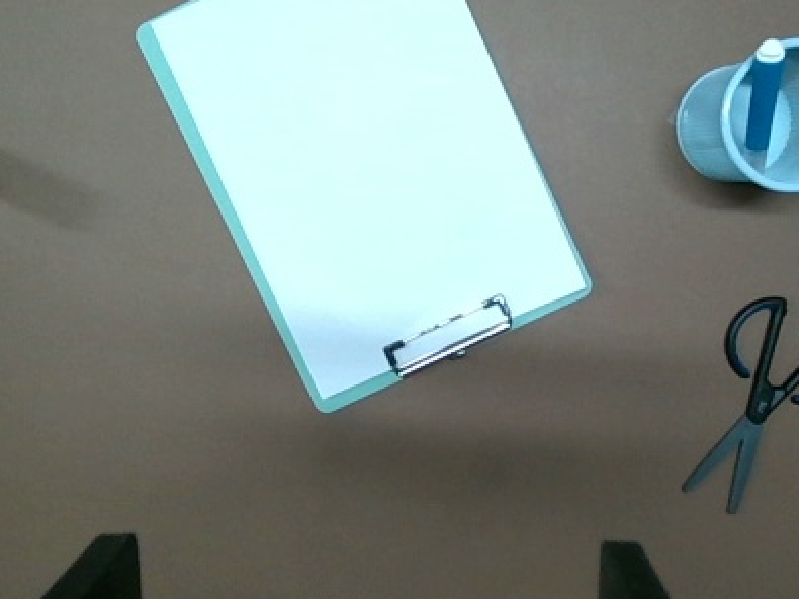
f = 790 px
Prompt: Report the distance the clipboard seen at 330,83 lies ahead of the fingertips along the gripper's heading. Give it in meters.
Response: 0.411 meters

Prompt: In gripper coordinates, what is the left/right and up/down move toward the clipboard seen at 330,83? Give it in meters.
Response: 0.054 meters left, then 0.148 meters up

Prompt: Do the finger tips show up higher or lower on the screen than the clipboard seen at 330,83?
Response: lower

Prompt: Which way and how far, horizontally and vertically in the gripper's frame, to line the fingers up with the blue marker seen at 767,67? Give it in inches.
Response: 8.1 inches right, then 5.6 inches up

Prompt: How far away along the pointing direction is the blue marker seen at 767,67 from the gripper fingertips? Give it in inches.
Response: 11.5 inches

